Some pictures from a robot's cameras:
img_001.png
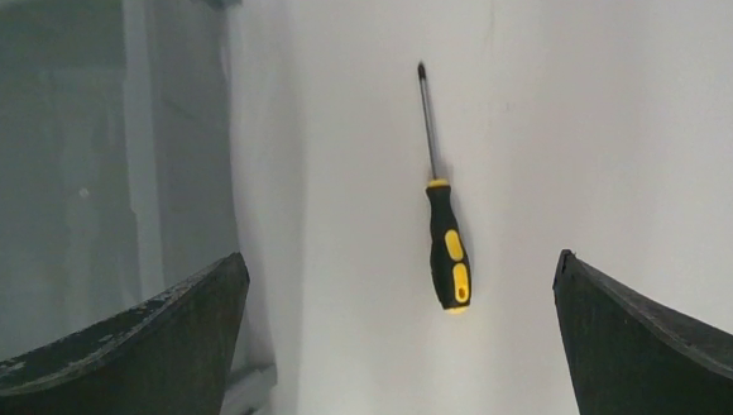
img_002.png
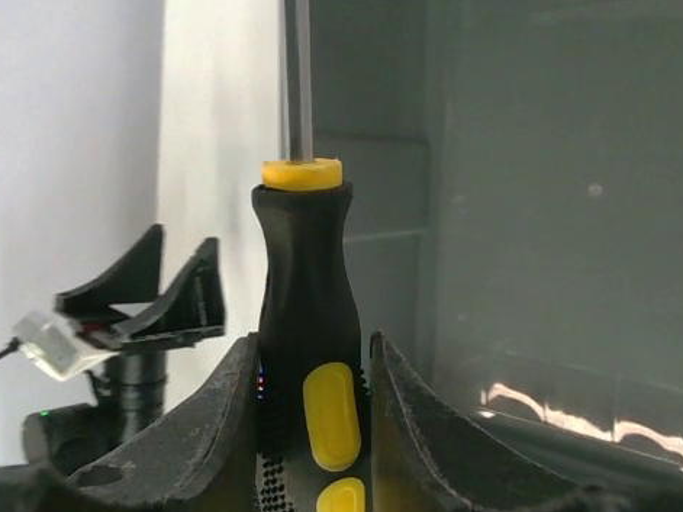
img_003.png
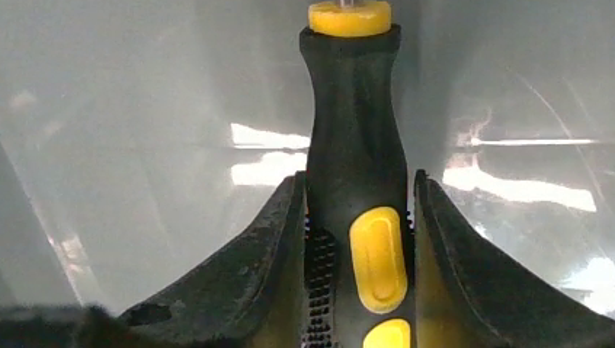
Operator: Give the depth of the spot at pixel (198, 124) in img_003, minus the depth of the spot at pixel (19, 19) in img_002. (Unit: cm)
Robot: -49.7
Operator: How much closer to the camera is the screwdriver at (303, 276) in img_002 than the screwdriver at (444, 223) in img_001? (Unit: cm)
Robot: 29.4
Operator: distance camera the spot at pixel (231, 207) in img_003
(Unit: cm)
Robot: 19.5
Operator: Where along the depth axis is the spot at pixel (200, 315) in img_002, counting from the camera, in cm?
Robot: 54.6
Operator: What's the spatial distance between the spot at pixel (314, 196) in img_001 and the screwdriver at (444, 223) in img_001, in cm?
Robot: 11.0
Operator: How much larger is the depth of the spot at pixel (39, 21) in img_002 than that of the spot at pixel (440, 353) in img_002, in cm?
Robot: 16.8
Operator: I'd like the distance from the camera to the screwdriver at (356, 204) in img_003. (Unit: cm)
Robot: 13.0
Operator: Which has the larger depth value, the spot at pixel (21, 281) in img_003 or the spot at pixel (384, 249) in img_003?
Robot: spot at pixel (21, 281) in img_003
